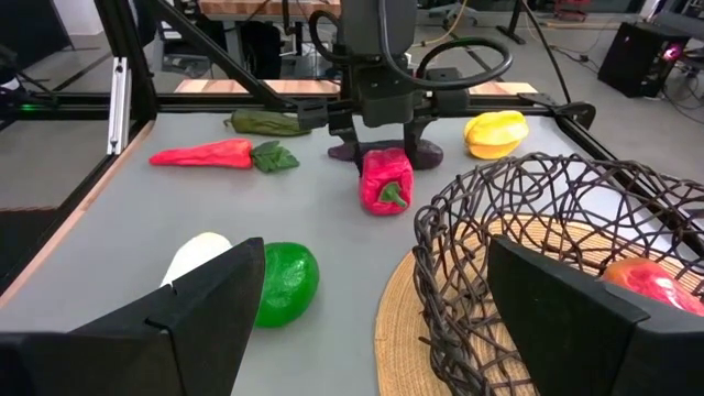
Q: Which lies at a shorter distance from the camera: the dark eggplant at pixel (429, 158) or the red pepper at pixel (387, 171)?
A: the red pepper
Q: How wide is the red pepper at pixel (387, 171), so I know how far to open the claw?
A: ~2.3 inches
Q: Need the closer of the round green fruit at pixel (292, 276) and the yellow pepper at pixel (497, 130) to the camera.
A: the round green fruit
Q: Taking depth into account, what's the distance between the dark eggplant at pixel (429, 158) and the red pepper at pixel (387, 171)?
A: ~4.7 inches
